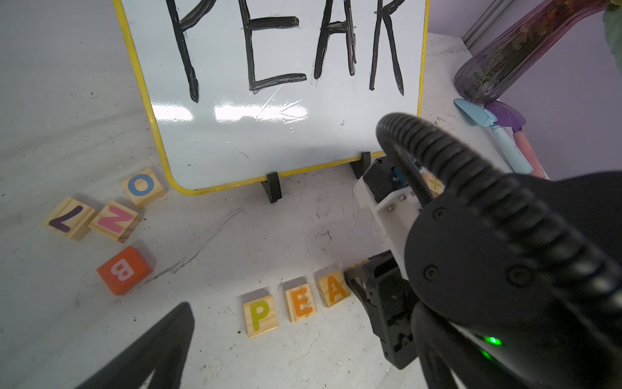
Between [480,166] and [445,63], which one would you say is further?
[445,63]

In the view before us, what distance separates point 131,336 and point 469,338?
0.257 metres

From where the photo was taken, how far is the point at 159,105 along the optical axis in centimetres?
20.6

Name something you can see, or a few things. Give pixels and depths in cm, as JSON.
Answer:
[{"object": "whiteboard", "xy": [269, 135], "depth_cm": 25.4}]

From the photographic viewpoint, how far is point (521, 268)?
0.066 m

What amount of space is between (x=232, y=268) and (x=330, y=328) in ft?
0.415

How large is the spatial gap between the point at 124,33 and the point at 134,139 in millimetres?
116

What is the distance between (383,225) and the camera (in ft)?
0.604

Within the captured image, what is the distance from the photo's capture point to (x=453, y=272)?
0.081 m

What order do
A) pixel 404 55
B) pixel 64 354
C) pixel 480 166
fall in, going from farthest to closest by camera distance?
pixel 404 55 > pixel 64 354 > pixel 480 166

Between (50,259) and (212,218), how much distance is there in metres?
0.142

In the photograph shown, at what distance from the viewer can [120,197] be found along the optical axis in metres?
0.236

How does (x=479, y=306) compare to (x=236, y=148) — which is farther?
(x=236, y=148)

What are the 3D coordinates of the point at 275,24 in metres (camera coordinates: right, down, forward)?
(-0.031, -0.163, 0.227)

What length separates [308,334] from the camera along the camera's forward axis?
236mm

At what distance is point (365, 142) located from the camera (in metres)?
0.309

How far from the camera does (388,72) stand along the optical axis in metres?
0.295

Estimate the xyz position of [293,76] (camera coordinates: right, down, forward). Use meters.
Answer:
(-0.014, -0.122, 0.247)
